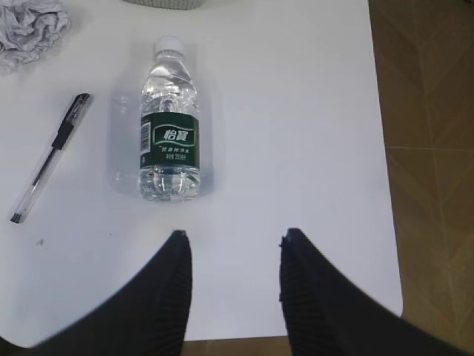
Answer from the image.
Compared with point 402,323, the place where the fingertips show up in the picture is higher.
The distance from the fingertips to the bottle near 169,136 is 24.7 centimetres.
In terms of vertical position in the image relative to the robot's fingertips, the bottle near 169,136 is further up.
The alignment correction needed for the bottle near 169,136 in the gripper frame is 6.0 centimetres to the left and 4.9 centimetres down.
